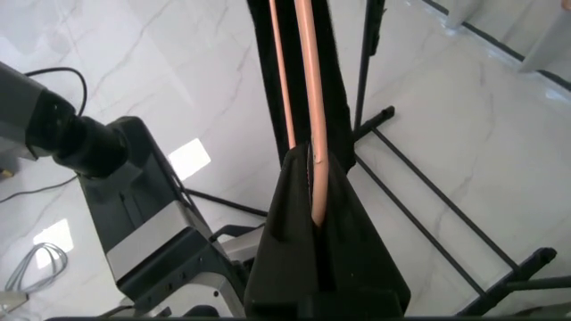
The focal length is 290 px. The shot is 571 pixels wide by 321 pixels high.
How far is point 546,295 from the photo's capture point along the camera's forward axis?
0.88 metres

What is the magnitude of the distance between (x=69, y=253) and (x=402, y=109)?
153.9cm

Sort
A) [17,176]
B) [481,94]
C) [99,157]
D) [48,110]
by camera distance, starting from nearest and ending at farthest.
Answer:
[48,110] → [99,157] → [481,94] → [17,176]

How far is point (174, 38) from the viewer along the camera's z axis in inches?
64.81

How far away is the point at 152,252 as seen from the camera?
413 mm

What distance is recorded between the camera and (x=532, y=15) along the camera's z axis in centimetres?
113.6

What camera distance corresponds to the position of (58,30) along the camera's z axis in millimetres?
1893

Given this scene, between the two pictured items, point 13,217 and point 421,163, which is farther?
point 13,217

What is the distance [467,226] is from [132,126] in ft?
3.55

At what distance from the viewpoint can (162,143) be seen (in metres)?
1.36

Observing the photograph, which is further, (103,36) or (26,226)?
(103,36)

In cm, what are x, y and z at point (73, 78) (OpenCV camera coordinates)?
(-121.3, -47.5, 164.2)

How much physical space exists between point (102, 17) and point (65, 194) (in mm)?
1245

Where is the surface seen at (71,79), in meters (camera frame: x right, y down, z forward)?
(-1.225, -0.471, 1.645)

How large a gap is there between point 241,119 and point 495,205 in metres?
1.07

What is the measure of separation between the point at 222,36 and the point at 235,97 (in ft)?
1.46

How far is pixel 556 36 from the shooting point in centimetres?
106.8

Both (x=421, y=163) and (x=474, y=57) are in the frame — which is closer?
(x=421, y=163)

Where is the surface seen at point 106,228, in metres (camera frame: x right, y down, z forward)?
(-0.280, 0.107, 0.452)

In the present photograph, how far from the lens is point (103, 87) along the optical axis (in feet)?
5.20

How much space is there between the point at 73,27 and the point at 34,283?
161.0 centimetres

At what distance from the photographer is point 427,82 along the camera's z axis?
1.29m

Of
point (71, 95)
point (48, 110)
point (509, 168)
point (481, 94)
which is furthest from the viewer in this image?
point (71, 95)
